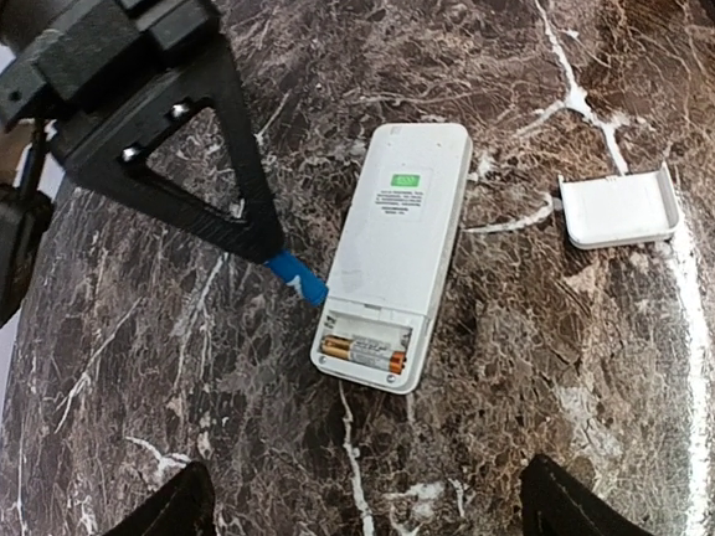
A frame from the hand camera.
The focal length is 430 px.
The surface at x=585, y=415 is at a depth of 15.2 centimeters.
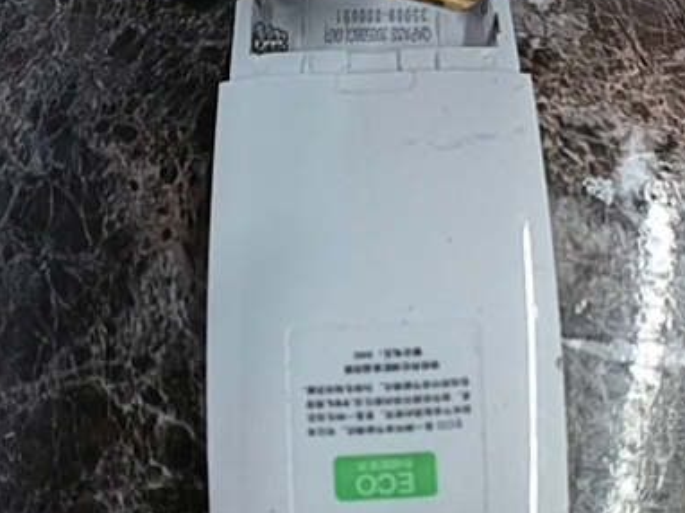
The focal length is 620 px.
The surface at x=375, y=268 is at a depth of 9.2 centimeters.
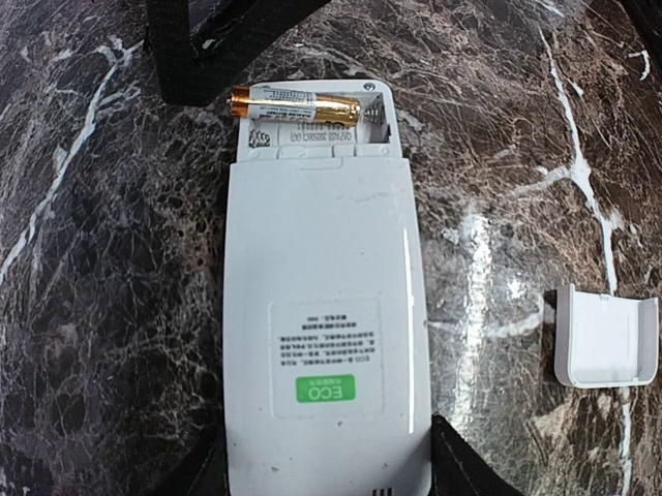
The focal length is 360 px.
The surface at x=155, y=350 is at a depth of 10.2 centimeters.
